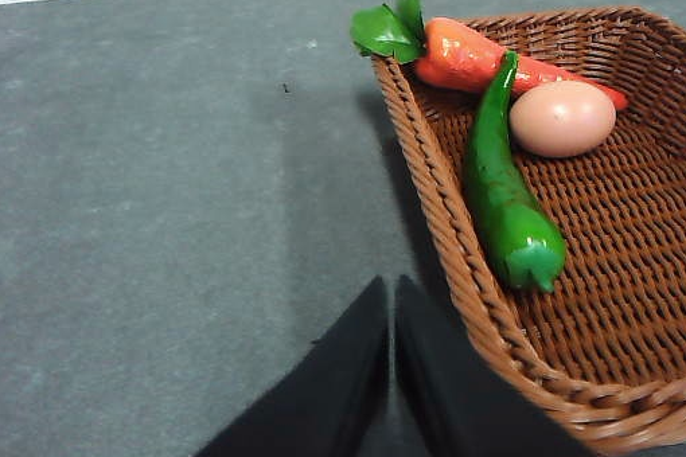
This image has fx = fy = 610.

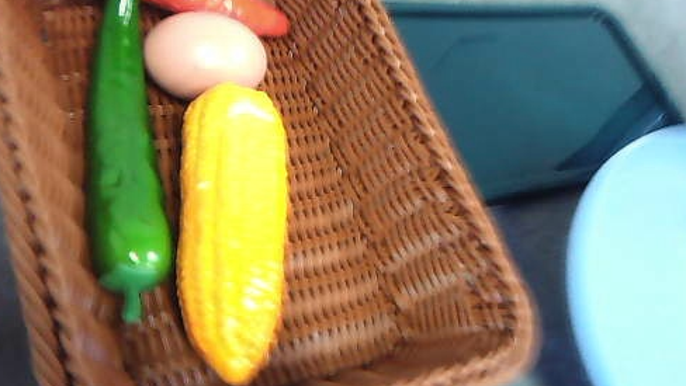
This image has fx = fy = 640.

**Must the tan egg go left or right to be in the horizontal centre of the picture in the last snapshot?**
Right

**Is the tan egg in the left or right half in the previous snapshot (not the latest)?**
Right

